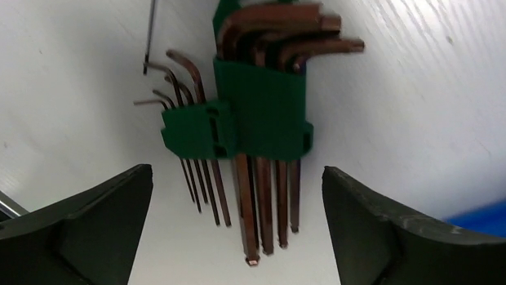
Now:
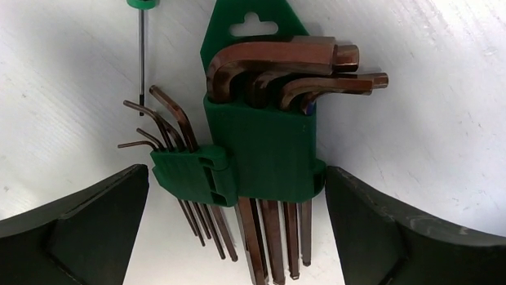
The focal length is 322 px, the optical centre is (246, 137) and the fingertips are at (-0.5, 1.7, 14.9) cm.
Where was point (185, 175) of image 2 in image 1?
[191, 131]
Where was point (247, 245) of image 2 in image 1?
[242, 208]
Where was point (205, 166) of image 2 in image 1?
[211, 117]
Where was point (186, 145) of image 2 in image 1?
[195, 101]
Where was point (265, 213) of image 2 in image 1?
[259, 173]
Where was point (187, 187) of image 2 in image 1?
[191, 144]
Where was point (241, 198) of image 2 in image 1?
[239, 155]
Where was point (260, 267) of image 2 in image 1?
[252, 234]
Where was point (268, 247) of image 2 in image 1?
[260, 211]
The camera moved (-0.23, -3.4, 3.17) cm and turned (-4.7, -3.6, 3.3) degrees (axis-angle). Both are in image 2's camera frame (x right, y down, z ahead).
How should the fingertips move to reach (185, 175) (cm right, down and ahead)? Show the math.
In image 1: (191, 131)
Lens distortion: small
Without the rotation = (191, 131) rotated by (4.7, 3.6, -3.3) degrees = (210, 107)
Parallax in y = 107 - 175 = -68 px
Pixels from centre = 107 - 137 = -30 px
Depth = (focal length · move down - pixels from centre · move ahead) / parallax = (322 · (-3.4) - (-30) · 3.17) / (-68) = (-1094.8 - (-95.1)) / (-68) = -999.7 / (-68) = 14.7 cm
Right of the camera = (x - centre x) · depth / focal length = (185 - 246) · 14.7 / 322 = -2.8 cm
Down from the camera = (y - centre y) · depth / focal length = (175 - 137) · 14.7 / 322 = 1.7 cm
Offset = (right, down, depth) - fingertips = (-2.8, 1.7, 14.7) - (-0.5, 1.7, 14.9) = (-2.3, 0.0, -0.2) cm
Between the fingers? maybe
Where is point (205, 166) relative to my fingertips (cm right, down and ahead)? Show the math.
In image 1: (211, 117)
Lens distortion: small
Without the rotation = (211, 117) rotated by (4.7, 3.6, -3.3) degrees = (229, 92)
Parallax in y = 92 - 166 = -74 px
Pixels from centre = 92 - 137 = -45 px
Depth = (focal length · move down - pixels from centre · move ahead) / parallax = (322 · (-3.4) - (-45) · 3.17) / (-74) = (-1094.8 - (-142.65)) / (-74) = -952.15 / (-74) = 12.9 cm
Right of the camera = (x - centre x) · depth / focal length = (205 - 246) · 12.9 / 322 = -1.6 cm
Down from the camera = (y - centre y) · depth / focal length = (166 - 137) · 12.9 / 322 = 1.2 cm
Offset = (right, down, depth) - fingertips = (-1.6, 1.2, 12.9) - (-0.5, 1.7, 14.9) = (-1.1, -0.5, -2.0) cm
Between the fingers? no
